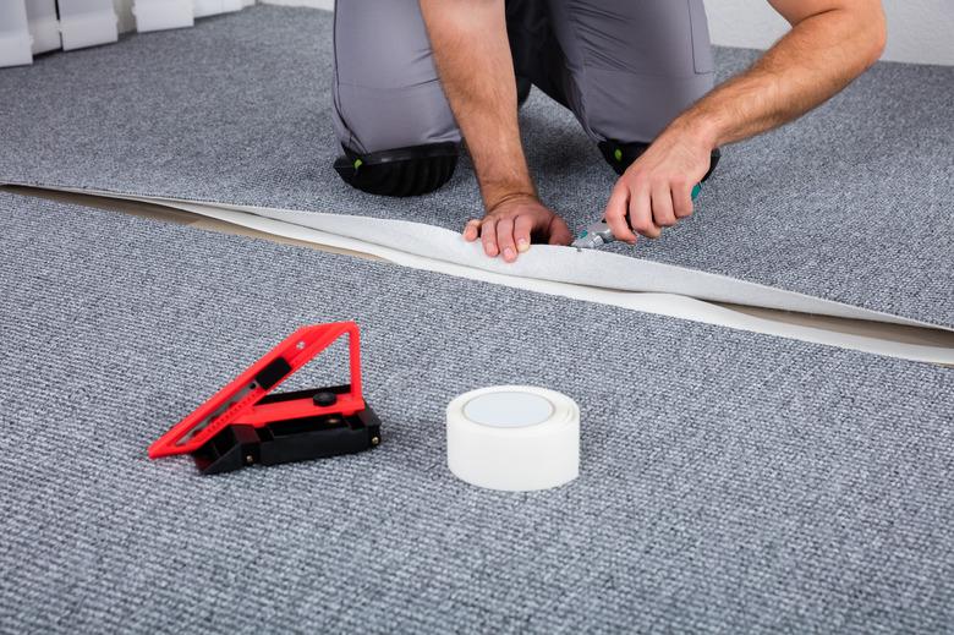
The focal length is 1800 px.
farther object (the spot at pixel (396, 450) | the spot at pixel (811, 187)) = the spot at pixel (811, 187)
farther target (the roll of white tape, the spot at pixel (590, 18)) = the spot at pixel (590, 18)
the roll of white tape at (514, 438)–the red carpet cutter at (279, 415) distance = 21 cm
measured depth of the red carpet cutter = 149 cm
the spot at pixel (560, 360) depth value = 167 cm
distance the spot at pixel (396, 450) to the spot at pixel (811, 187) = 86 cm
